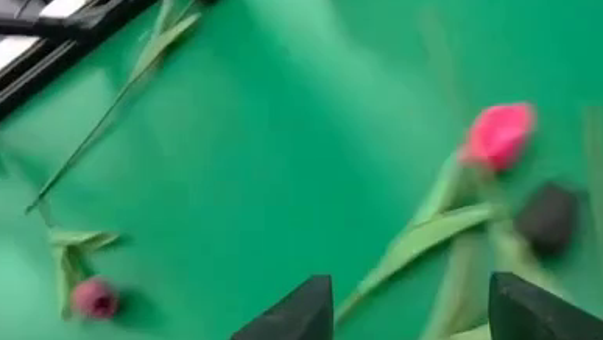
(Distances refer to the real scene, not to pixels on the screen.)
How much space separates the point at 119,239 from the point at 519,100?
0.37 meters

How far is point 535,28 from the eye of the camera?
1.217 feet

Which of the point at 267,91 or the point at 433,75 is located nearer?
the point at 433,75

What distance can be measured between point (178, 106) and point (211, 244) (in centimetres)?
18.2

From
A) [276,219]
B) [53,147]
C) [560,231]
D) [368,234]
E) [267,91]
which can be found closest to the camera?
[560,231]

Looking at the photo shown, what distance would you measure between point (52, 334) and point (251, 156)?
245mm

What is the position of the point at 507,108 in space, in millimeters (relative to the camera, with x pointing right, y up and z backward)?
(133, 40, -319)

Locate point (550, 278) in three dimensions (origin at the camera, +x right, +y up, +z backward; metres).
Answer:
(0.146, -0.063, -0.277)

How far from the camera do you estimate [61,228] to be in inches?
21.73

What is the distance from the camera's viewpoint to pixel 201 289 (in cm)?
41.3

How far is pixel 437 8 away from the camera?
1.421 ft

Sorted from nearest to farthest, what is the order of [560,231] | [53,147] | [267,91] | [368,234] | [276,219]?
[560,231]
[368,234]
[276,219]
[267,91]
[53,147]

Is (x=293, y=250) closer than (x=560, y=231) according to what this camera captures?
No

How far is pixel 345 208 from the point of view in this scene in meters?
0.38

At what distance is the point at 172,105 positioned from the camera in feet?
1.84

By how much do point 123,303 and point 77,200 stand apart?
161 mm

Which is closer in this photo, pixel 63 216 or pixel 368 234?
pixel 368 234

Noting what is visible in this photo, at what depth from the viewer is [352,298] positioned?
1.103 feet

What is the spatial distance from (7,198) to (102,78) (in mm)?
180

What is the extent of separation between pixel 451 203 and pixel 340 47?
0.21 metres

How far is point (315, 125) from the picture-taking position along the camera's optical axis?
437mm

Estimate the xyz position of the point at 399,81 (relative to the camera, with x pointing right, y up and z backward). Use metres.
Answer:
(0.081, 0.071, -0.413)

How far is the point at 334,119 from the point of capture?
43.1 cm
